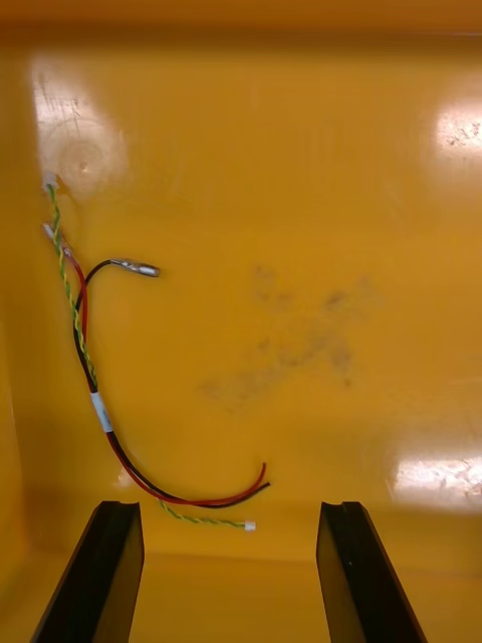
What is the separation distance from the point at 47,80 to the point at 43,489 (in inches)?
8.02

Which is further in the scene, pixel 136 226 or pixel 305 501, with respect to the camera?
pixel 305 501

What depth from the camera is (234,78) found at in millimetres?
161

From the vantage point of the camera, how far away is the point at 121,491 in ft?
0.710

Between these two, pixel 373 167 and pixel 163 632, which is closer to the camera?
pixel 373 167

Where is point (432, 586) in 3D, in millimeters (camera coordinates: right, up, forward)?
(112, -149, 220)

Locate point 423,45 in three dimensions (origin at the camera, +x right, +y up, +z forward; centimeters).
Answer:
(7.6, 10.9, 15.5)

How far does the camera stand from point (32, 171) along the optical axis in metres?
0.174

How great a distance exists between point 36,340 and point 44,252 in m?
0.044

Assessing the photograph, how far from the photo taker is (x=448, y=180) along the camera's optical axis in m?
0.168

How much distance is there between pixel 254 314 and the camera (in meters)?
0.187

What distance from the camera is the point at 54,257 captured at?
0.184 metres

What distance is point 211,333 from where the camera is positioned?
190mm

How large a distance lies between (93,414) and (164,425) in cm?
3.7

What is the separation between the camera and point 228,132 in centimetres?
16.6

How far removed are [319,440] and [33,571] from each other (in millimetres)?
174

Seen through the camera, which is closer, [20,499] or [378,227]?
[378,227]

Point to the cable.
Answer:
(100, 413)
